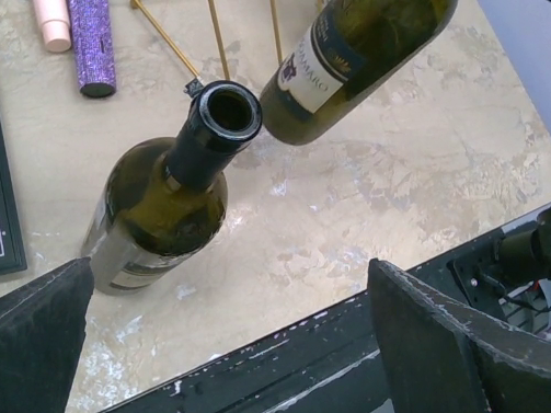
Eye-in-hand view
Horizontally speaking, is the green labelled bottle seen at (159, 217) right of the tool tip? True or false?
false
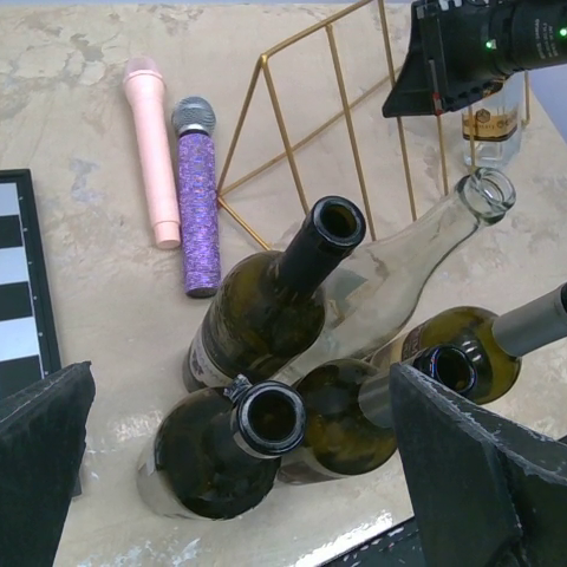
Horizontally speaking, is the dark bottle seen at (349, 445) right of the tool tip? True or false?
true
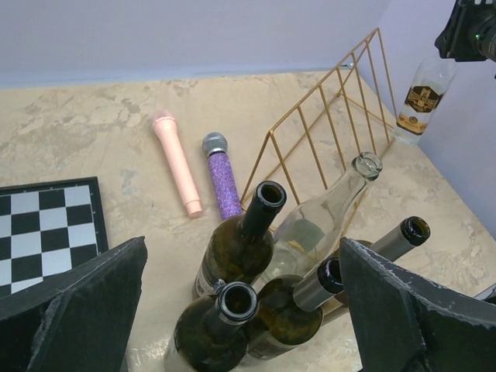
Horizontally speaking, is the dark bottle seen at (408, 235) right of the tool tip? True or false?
true
